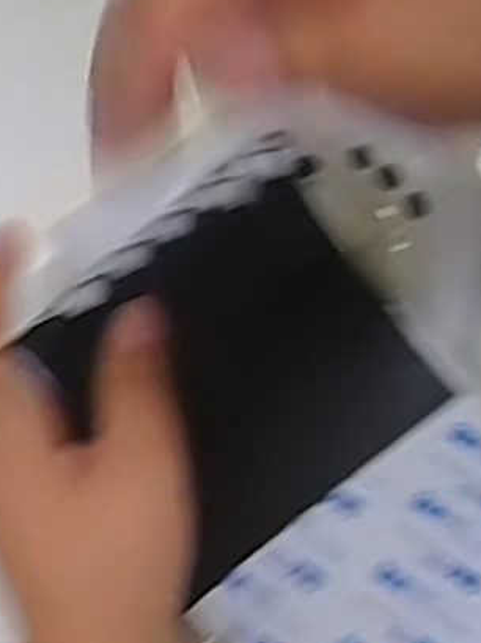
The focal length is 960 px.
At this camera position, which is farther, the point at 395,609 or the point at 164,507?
the point at 395,609

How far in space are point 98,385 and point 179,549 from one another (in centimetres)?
5.4

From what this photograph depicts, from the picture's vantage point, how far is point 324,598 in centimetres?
33.6

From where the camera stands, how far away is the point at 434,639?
33.7 centimetres

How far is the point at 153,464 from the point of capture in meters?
0.288

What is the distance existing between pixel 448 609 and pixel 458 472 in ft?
0.153

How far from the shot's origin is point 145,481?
28.7cm

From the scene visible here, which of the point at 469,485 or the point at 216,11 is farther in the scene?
the point at 469,485

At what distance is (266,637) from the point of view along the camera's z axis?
1.082 ft

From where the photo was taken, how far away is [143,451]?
28.8 cm

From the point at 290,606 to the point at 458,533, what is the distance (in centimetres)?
6.5

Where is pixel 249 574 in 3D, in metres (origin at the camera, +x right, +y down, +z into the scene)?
(0.003, 0.086, 0.332)

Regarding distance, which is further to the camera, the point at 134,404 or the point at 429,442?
the point at 429,442

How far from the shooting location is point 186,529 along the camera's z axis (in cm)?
28.9

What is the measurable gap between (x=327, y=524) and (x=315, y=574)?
0.017 meters

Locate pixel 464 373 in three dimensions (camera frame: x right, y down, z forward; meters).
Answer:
(0.079, 0.018, 0.340)

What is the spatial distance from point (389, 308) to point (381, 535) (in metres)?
0.079

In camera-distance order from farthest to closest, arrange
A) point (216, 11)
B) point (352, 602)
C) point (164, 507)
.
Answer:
1. point (352, 602)
2. point (164, 507)
3. point (216, 11)

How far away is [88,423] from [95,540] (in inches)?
1.31

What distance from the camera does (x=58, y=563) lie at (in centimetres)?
27.9

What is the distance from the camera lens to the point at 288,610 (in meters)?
0.333

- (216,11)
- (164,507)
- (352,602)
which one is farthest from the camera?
(352,602)

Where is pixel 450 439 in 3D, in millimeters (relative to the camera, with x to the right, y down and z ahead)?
(74, 42, 343)
